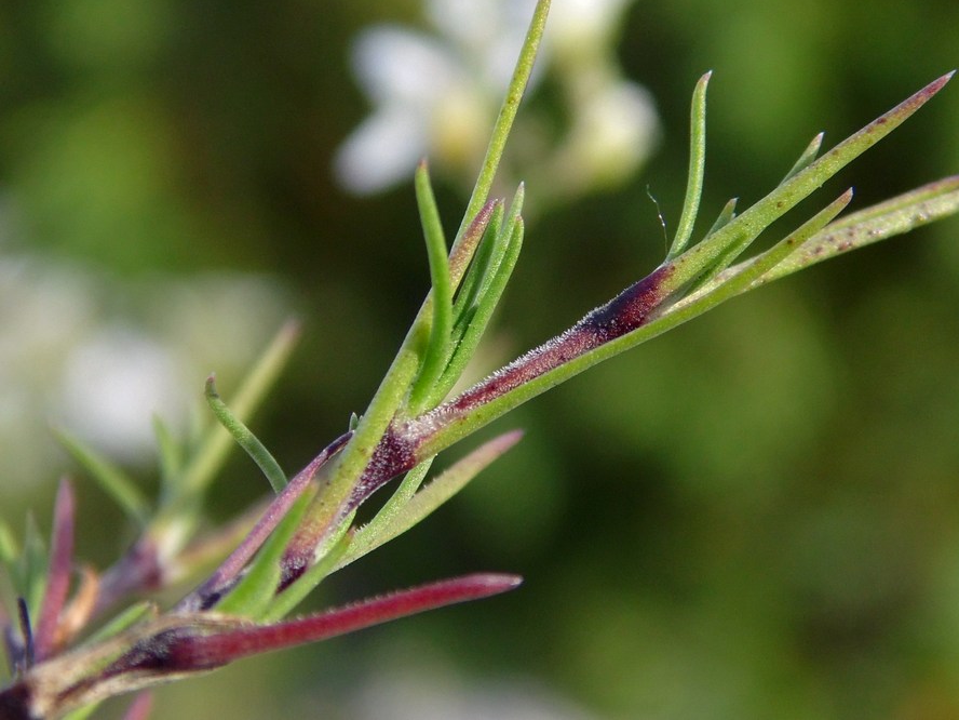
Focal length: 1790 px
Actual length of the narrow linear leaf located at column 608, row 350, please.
2.0 centimetres
